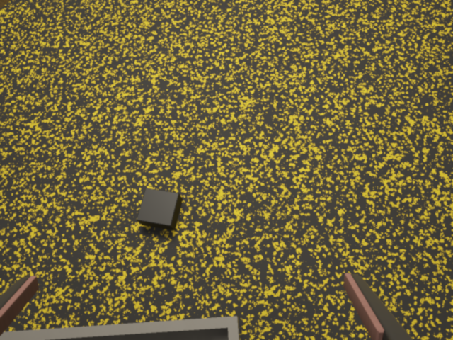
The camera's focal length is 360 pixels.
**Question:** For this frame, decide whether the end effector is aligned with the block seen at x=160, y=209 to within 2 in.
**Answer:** no

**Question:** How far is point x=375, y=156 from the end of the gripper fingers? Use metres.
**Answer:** 0.277 m

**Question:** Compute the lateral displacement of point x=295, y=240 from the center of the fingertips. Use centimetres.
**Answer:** right by 7.1 cm

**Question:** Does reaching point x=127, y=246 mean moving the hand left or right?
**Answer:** left

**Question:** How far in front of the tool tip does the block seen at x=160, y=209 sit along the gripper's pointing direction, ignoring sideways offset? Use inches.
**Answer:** 7.8 in

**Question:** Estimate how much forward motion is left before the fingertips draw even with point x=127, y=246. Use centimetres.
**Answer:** 19.6 cm

